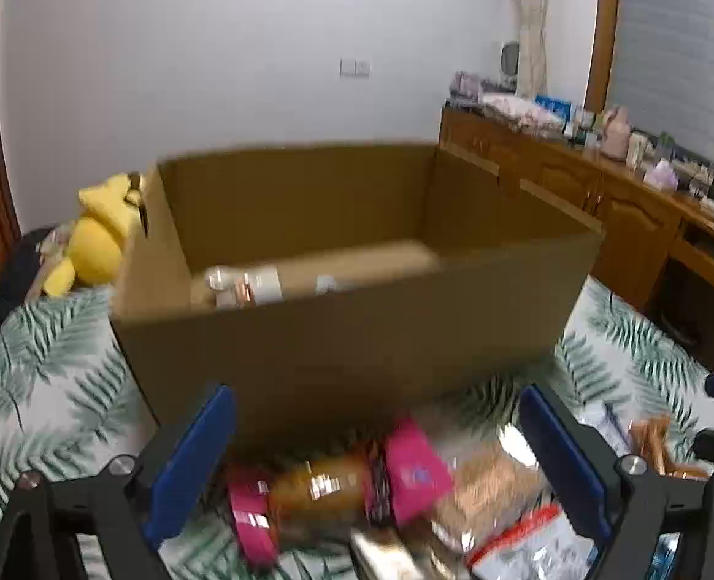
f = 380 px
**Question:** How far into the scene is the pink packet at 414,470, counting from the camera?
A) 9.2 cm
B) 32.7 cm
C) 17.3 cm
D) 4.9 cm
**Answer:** C

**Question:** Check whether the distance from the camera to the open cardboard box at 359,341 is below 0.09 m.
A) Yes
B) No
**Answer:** B

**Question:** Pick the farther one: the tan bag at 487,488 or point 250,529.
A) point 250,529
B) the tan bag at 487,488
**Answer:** B

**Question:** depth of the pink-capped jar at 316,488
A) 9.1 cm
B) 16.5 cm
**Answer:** B

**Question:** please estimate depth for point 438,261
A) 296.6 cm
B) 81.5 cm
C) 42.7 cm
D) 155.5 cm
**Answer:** C

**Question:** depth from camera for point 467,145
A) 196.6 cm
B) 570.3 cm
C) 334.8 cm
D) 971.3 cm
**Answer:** A

